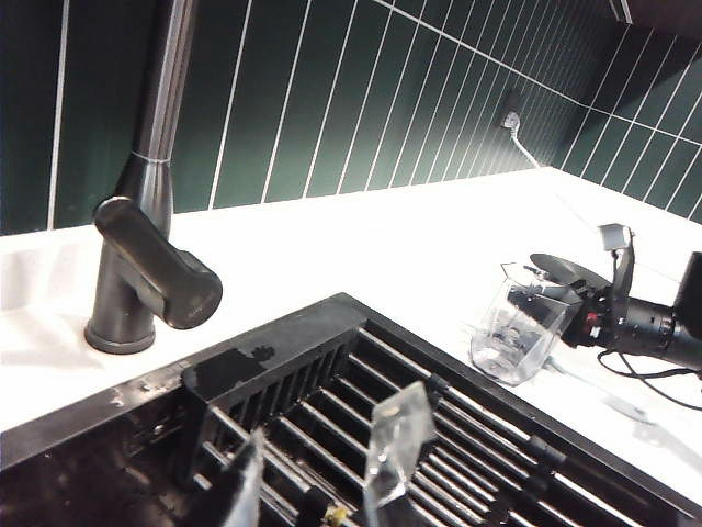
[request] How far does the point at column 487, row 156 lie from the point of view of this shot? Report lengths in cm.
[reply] 116.8cm
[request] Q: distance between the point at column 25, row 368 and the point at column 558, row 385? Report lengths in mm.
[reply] 468mm
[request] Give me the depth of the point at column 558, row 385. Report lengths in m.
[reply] 0.518m
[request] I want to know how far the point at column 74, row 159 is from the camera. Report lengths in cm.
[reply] 36.0cm
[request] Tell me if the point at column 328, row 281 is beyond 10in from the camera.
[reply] Yep
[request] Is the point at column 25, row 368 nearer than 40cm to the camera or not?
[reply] Yep
